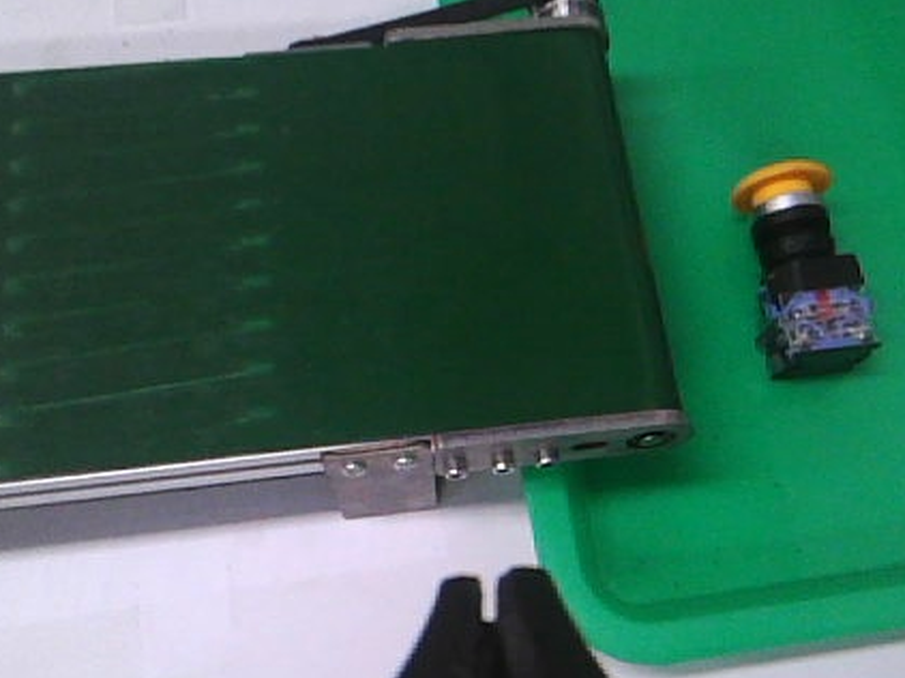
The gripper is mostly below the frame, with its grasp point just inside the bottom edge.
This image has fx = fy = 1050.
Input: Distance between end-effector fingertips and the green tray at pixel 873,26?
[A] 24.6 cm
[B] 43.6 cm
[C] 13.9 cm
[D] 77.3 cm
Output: B
